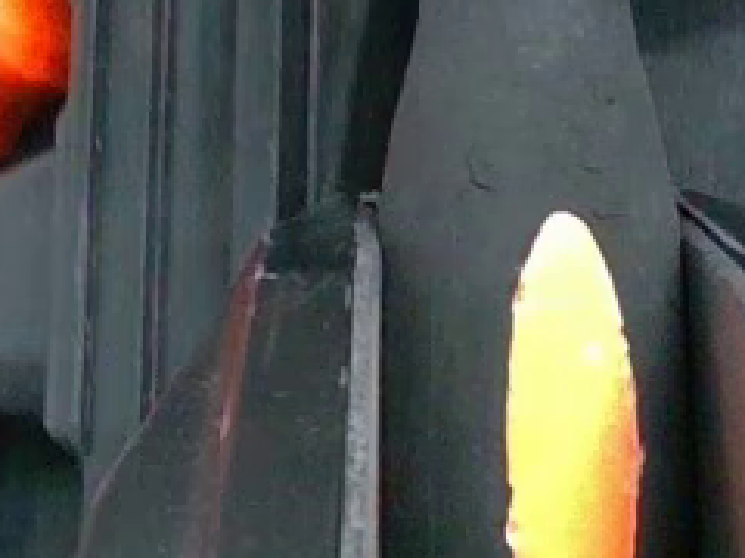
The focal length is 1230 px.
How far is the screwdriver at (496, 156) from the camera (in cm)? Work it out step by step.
Actual size ~ 1.8 cm
Endpoints: (389, 156), (665, 156)
Size in the image = 665 - 389 = 276 px
Depth = focal length * actual size / size in the image = 1230 * 1.8 / 276 = 8.0 cm
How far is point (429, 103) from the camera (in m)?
0.082
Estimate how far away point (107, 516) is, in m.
0.061
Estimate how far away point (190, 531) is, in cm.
5.9
